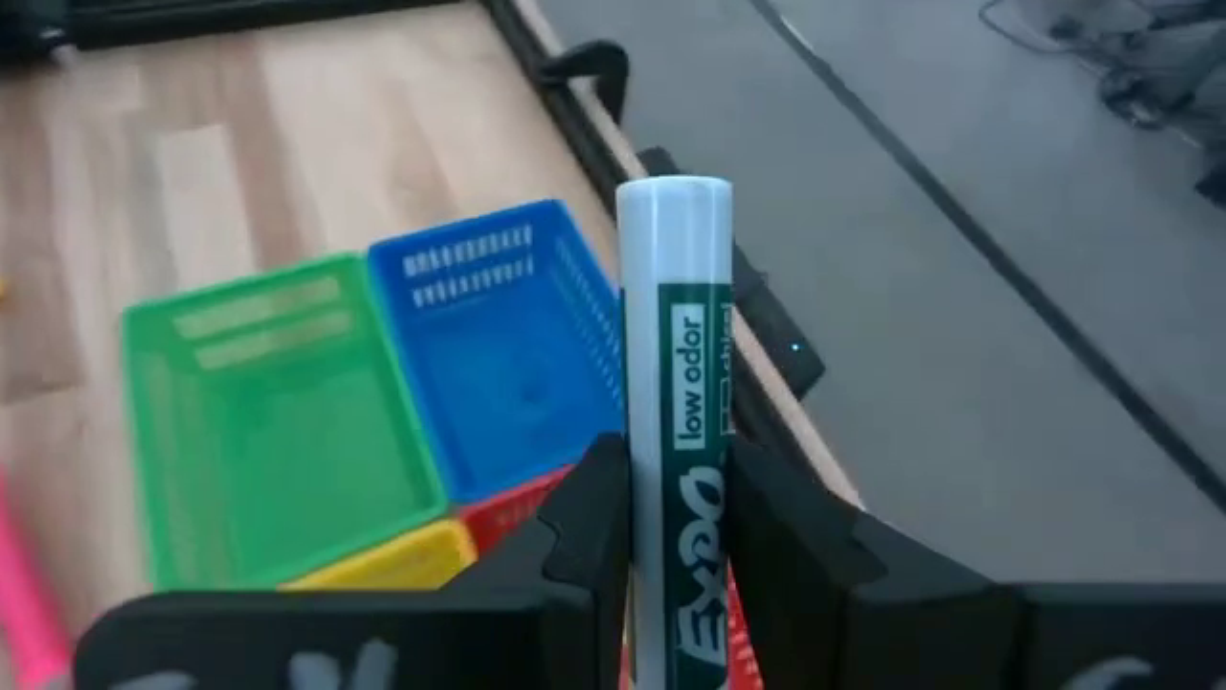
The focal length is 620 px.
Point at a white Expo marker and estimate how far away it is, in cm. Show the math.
Location: (675, 209)
Opposite edges: (629, 433), (728, 433)
Size in pixels = 728 − 629 = 99 px
Physical size ≈ 1.5 cm
Depth = focal length × physical size / size in pixels = 620 × 1.5 / 99 = 9.4 cm
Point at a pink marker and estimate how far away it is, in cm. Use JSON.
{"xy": [41, 650], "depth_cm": 25.4}
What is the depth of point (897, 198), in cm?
178.1
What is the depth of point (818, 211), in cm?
171.4
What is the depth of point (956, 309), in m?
1.593
